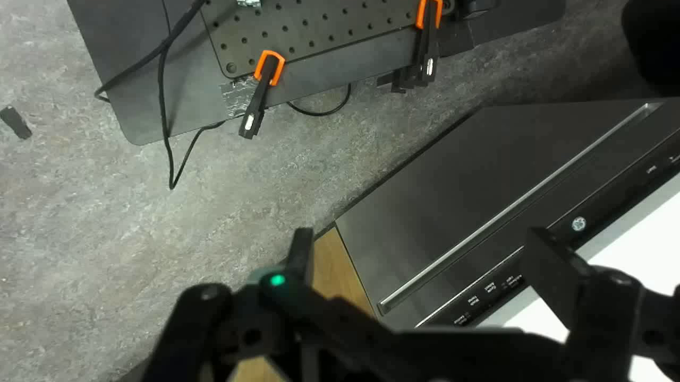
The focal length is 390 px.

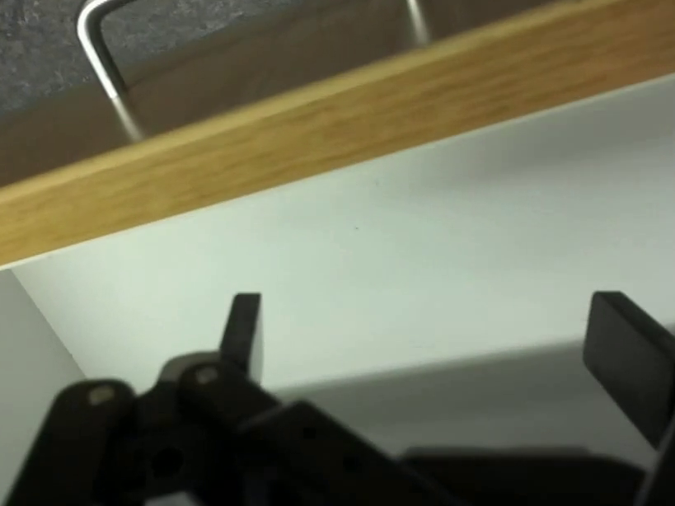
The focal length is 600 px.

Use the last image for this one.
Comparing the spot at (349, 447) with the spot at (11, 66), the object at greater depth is the spot at (11, 66).
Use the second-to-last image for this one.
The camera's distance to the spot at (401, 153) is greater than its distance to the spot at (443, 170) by 0.35 meters.
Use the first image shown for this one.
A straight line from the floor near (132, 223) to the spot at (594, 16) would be 1.63 meters long.
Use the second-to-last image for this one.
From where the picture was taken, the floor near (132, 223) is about 1.22 meters away.
